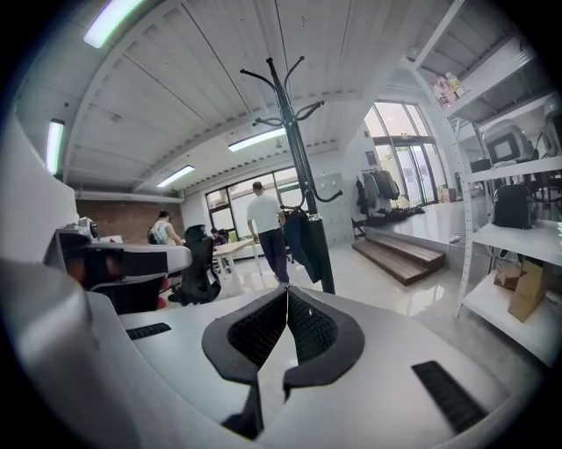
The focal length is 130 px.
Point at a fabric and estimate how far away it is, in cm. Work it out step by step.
Location: (264, 208)
Edges: (259, 197), (269, 229)
Size in the image = √((269 - 259)² + (229 - 197)²) = 34 px
Real size ≈ 49.4 cm
Depth = focal length × real size / size in the image = 130 × 49.4 / 34 = 188.9 cm
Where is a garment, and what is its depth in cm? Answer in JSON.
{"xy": [272, 240], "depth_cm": 189.9}
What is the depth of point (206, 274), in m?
1.209
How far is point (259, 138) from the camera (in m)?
2.049
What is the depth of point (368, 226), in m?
3.033
